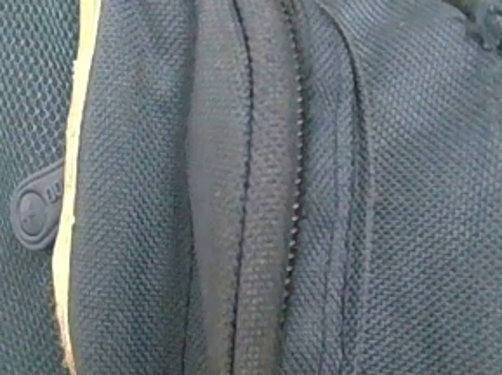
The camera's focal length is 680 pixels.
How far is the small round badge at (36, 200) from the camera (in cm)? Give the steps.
Physical size: about 1.4 cm
Opposite edges: (36, 172), (36, 249)
Apparent size = 249 - 172 = 77 px
Distance = focal length * physical size / apparent size = 680 * 1.4 / 77 = 12.4 cm
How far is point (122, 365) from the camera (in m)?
0.105
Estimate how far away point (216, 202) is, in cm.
9.5
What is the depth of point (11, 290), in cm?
13.1
